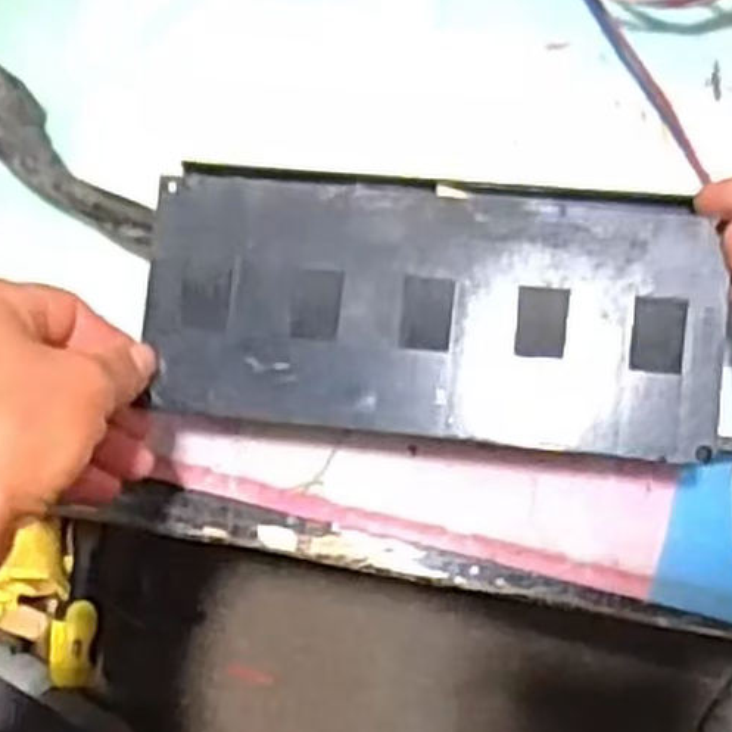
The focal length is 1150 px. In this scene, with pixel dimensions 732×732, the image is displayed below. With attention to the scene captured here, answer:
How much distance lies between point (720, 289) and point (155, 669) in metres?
0.505

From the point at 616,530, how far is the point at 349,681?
0.343 m

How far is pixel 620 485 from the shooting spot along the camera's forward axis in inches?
17.59

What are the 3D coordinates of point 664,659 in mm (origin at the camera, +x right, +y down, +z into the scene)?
(190, 186, 718)

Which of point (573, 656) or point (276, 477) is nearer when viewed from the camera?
point (276, 477)

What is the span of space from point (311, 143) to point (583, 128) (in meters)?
0.113

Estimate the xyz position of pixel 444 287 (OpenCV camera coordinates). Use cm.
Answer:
(2.7, -2.7, 40.0)

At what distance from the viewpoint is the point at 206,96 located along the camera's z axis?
1.598 feet

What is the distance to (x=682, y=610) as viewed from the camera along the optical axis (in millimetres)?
445

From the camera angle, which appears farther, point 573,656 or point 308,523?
point 573,656

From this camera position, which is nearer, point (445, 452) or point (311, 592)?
point (445, 452)

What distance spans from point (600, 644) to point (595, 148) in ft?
1.228

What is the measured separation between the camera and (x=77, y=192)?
44.1 cm

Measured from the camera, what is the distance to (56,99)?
1.603 ft

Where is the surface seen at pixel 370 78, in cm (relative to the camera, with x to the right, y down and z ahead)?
(0.2, -12.1, 48.3)

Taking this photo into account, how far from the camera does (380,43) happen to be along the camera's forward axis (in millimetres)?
484

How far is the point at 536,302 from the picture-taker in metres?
0.396

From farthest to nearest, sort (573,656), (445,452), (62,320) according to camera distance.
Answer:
(573,656), (445,452), (62,320)

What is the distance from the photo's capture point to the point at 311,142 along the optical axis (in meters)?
0.483

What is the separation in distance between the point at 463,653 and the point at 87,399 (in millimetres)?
443

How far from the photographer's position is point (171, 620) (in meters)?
0.756

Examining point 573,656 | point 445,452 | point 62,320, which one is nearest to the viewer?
point 62,320

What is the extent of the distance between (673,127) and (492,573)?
19.4 centimetres
